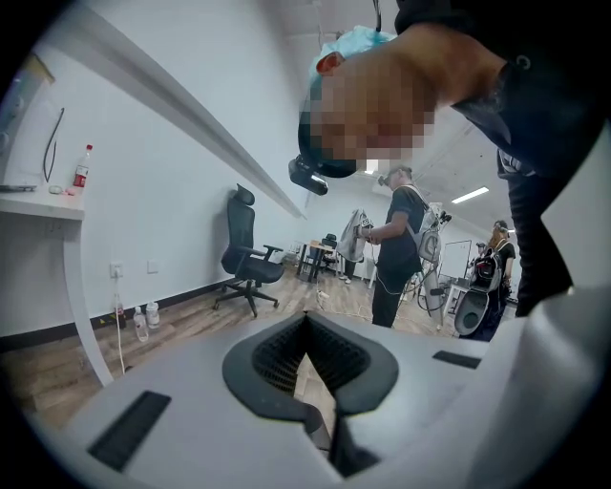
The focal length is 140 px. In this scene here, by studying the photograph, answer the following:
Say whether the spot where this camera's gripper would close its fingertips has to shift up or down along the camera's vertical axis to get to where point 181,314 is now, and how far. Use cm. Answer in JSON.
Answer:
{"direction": "down", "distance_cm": 51.9}

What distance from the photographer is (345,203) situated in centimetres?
436.4

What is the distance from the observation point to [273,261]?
3112 mm

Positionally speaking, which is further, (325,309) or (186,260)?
(325,309)

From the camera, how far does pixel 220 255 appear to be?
1.439m

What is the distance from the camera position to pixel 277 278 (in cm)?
131.6

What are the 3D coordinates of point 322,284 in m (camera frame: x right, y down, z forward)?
(0.388, 0.849, 2.869)

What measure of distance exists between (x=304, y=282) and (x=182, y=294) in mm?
2041

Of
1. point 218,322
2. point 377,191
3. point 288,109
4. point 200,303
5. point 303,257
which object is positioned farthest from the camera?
point 377,191

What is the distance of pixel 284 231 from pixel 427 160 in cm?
383.2

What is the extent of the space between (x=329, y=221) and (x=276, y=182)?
2798 mm

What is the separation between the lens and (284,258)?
11.766ft

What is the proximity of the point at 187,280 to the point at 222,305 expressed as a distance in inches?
16.13

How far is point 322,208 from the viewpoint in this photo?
14.797ft

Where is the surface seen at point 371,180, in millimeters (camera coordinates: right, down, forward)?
(2207, -1994, 4172)

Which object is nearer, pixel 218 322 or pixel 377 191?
pixel 218 322

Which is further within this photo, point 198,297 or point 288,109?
point 288,109

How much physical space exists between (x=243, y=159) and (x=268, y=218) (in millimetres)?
1085

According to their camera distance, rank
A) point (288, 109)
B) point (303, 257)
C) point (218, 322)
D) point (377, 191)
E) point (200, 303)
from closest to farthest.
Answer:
1. point (218, 322)
2. point (200, 303)
3. point (288, 109)
4. point (303, 257)
5. point (377, 191)

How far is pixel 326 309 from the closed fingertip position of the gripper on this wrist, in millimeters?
1855

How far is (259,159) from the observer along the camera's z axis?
140.2cm

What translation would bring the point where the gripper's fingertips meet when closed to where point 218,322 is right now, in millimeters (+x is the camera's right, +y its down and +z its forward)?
(-695, 591, 868)

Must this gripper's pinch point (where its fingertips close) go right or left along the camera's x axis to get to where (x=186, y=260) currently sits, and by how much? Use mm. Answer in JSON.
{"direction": "left", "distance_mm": 997}

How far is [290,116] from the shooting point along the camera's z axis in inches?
67.97

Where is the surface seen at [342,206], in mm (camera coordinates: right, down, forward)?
(1230, -1140, 4384)

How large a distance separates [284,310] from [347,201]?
12.760 ft

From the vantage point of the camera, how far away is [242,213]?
142.0 cm
